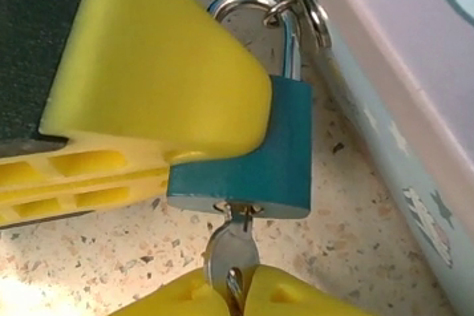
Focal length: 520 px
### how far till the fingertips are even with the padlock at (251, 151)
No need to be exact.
11 mm

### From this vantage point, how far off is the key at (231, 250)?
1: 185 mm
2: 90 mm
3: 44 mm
2

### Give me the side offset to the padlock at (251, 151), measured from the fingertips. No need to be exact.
Right by 2 mm

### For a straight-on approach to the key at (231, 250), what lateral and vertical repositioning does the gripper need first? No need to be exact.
Left by 2 mm, up by 10 mm

